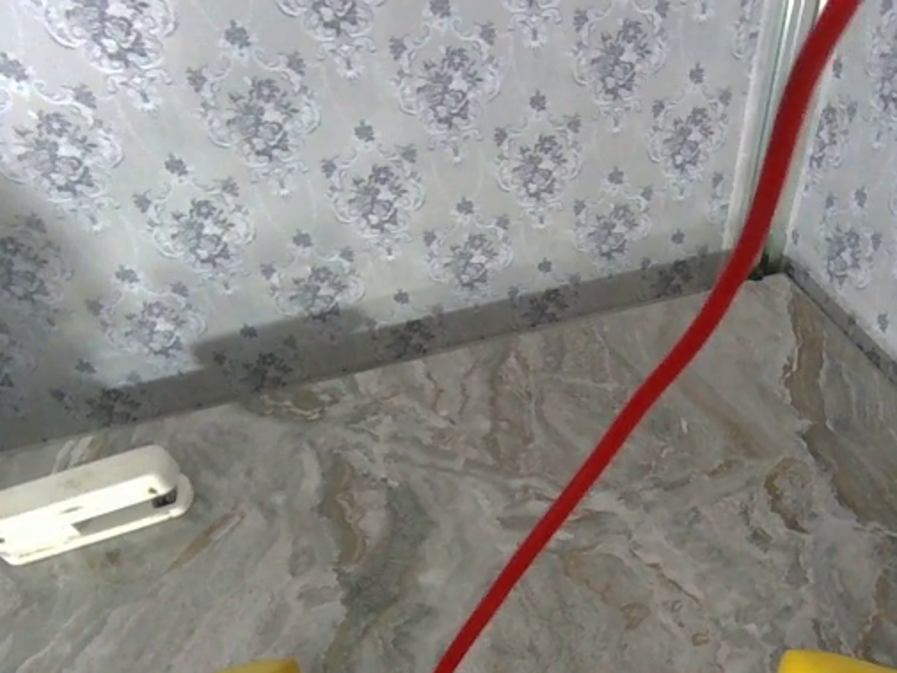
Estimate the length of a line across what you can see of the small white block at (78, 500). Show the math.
True size ≈ 4.5 cm
Edges: (69, 470), (92, 543)
Apparent size = √((92 − 69)² + (543 − 470)²) = 77 px
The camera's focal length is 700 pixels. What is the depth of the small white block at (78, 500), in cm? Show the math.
Depth = focal length × true size / apparent size = 700 × 4.5 / 77 = 40.9 cm
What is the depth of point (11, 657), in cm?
35.8
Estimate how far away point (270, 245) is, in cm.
47.7
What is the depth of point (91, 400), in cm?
51.9
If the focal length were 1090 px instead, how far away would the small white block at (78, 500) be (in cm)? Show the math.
Depth = focal length × true size / apparent size = 1090 × 4.5 / 77 = 63.7 cm
